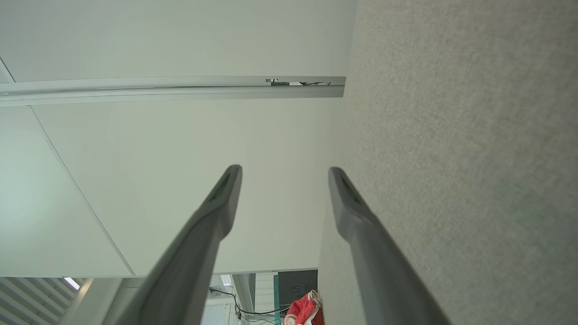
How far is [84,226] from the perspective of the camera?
93.1cm

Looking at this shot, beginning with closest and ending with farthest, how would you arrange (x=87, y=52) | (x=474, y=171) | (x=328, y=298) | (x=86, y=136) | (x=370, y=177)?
(x=474, y=171), (x=370, y=177), (x=328, y=298), (x=87, y=52), (x=86, y=136)

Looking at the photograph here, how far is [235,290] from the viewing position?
146.3 cm

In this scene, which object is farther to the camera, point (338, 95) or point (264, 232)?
point (264, 232)

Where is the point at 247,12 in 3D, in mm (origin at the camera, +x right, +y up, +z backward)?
(-101, 368, -543)

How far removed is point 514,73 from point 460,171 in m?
0.060

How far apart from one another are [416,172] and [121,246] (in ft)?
4.226

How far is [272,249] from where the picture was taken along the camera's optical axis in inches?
43.92

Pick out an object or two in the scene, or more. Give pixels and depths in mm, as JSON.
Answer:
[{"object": "garment", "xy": [305, 311], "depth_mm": 574}]

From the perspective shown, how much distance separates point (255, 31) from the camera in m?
0.569

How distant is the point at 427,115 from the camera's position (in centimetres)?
16.4

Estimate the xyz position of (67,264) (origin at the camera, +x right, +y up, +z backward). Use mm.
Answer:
(-1128, -530, -1070)

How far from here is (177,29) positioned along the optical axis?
0.551 metres

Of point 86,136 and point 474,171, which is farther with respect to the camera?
point 86,136

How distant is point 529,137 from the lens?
0.099 metres

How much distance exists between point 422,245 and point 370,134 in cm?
12.9

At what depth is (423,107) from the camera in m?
0.167

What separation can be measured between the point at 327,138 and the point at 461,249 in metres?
0.645
